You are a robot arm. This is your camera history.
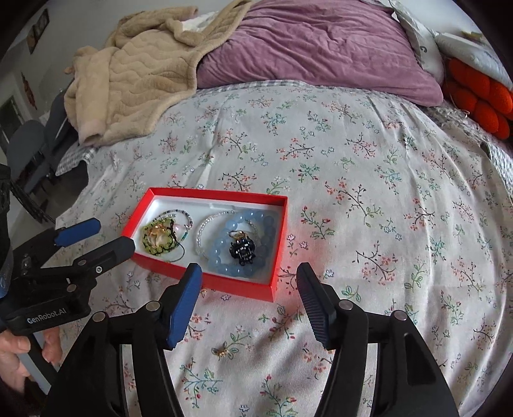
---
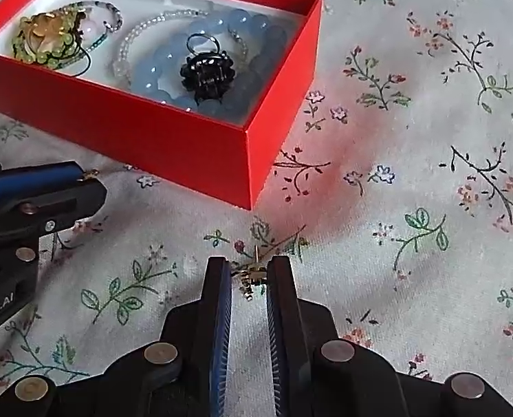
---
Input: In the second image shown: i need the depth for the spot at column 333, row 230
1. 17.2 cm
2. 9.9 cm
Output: 1
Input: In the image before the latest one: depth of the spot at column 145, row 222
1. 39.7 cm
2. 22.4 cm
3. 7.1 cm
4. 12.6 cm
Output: 2
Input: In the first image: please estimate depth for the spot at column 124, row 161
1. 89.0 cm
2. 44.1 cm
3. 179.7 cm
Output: 2
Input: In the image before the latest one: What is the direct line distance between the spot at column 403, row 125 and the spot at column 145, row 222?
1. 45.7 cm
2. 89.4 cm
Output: 1
